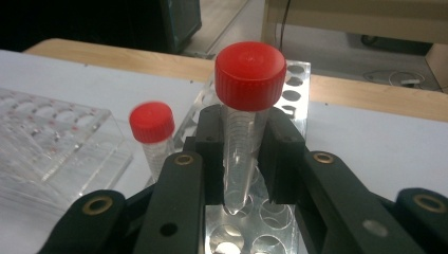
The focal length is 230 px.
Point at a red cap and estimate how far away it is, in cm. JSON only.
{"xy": [250, 62], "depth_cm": 6.2}
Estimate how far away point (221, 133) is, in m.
0.080
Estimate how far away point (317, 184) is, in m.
0.064
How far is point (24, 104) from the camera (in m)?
0.221
